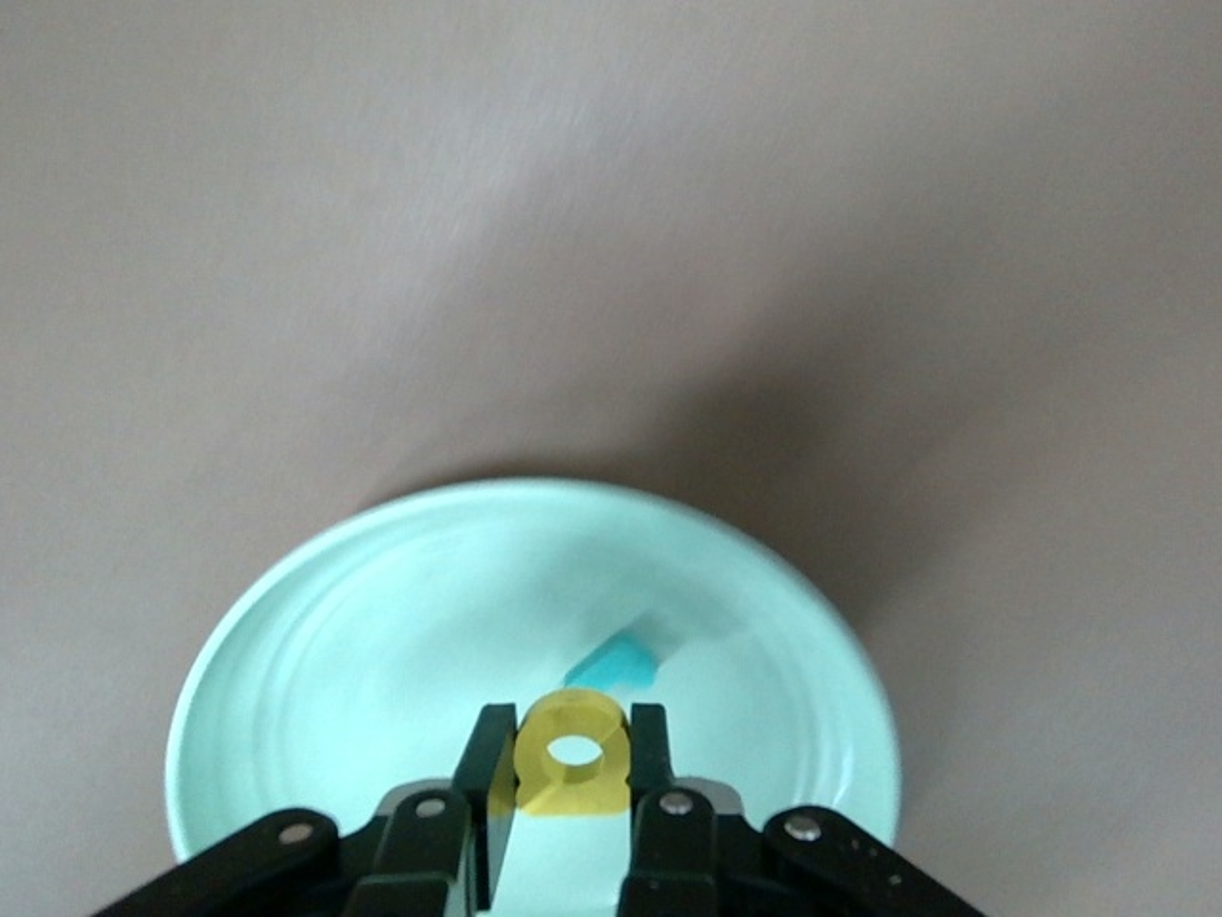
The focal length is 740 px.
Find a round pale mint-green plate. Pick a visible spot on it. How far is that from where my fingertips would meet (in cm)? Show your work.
Where the fingertips would meet: pixel (570, 746), depth ≈ 16.4 cm
Round pale mint-green plate: pixel (337, 688), depth ≈ 21.1 cm
Ahead = object depth - fingertip depth = 21.1 - 16.4 = 4.7 cm
Right of the fingertips ≈ -7.0 cm
Down from the fingertips ≈ 0.1 cm
Straight-line distance = √(ahead² + right² + down²) = √(4.7² + (-7.0)² + 0.1²) = 8.4 cm
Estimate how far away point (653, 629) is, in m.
0.21
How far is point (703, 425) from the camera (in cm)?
19.8
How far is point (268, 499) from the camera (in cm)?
20.1
